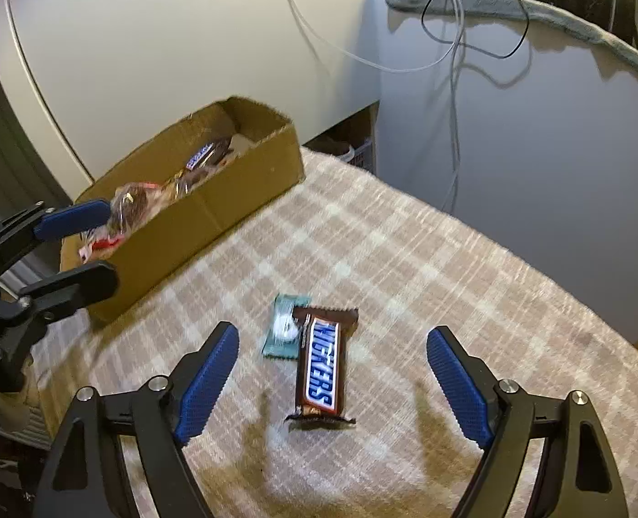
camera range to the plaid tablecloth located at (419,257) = 0.198 m.
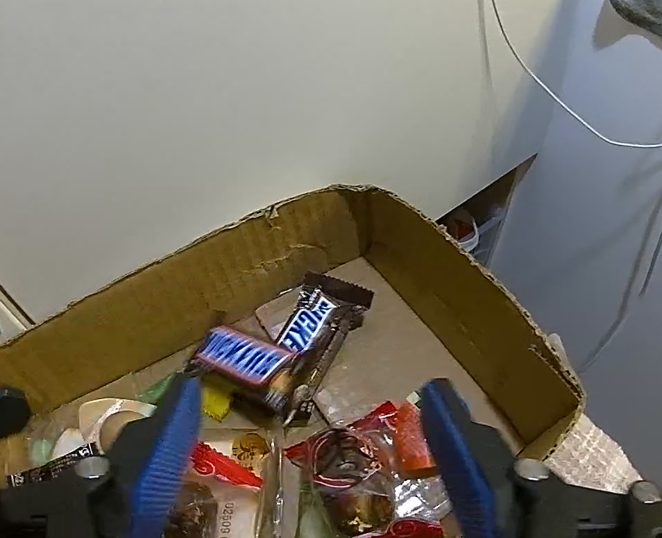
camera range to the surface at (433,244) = 0.210 m.
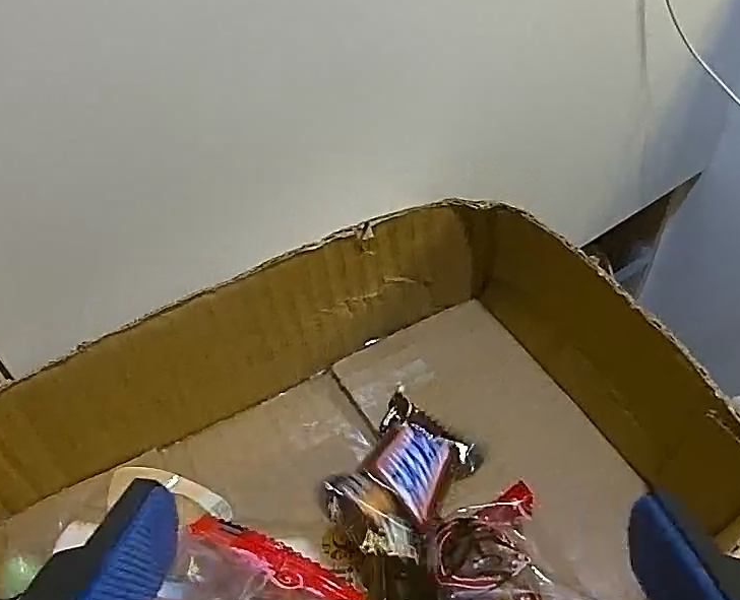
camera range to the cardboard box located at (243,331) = 0.237 m.
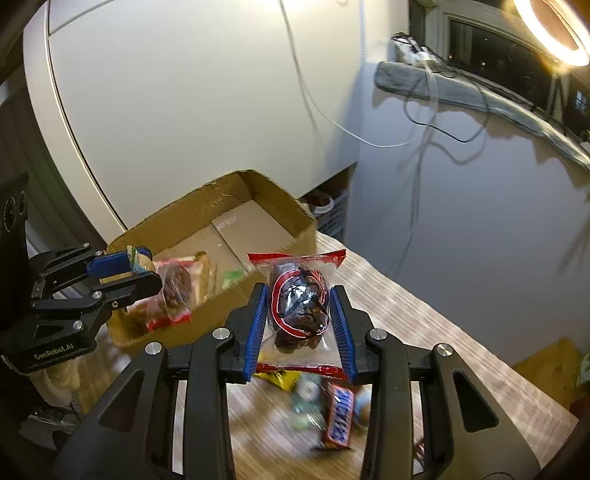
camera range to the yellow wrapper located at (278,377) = 0.182 m.
